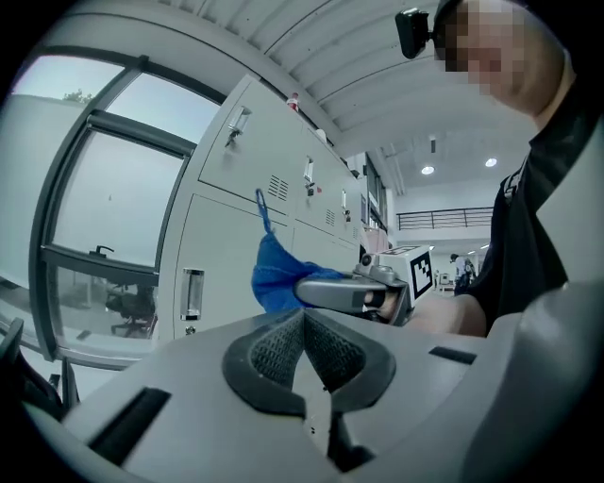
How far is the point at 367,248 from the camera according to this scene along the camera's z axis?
1.35m

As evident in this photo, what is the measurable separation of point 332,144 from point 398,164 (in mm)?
4280

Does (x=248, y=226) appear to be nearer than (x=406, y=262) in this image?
No

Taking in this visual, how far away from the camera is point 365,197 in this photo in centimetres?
238.1

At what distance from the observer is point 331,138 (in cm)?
151.9

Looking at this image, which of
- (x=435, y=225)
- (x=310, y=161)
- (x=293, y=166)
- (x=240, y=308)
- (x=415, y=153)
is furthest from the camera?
(x=435, y=225)

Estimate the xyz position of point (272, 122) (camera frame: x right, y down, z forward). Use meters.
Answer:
(-0.100, -0.388, 0.385)

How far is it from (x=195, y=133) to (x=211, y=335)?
4.223 feet

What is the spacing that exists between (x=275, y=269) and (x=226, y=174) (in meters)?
0.28

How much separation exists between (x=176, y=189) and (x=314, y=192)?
872 millimetres

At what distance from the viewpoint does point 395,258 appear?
0.16 m

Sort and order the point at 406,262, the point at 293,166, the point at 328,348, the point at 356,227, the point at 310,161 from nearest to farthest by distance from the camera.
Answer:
the point at 328,348
the point at 406,262
the point at 293,166
the point at 310,161
the point at 356,227

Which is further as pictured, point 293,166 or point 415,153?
point 415,153

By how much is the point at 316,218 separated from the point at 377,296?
42.1cm

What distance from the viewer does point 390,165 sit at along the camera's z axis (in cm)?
425.0

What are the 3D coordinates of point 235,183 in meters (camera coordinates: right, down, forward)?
(-0.159, -0.134, 0.307)

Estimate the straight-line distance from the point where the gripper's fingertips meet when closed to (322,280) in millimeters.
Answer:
42

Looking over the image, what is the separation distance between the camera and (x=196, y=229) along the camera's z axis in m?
0.24

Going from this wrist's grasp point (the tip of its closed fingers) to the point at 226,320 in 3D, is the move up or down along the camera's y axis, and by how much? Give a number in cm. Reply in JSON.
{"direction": "down", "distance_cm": 12.9}

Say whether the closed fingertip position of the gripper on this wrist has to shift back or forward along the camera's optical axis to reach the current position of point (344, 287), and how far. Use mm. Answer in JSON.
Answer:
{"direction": "forward", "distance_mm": 31}

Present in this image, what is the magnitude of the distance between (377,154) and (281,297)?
16.800 ft

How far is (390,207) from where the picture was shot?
5.01m

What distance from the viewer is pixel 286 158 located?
431 mm

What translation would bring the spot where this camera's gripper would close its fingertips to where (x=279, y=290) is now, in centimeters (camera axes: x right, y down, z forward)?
(-3.2, -0.2, 3.1)

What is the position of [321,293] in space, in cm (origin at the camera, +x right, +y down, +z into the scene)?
(1.9, 5.6, 14.1)

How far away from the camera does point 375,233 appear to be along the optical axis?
4.848 feet

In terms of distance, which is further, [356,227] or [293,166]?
[356,227]
